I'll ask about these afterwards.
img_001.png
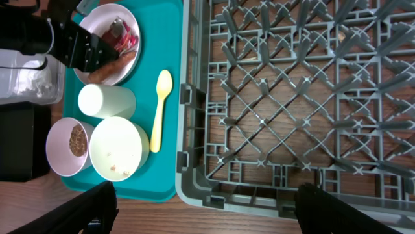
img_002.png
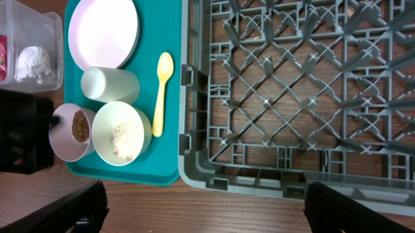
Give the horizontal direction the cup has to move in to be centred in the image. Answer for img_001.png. right
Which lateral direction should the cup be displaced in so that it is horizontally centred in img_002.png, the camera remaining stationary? right
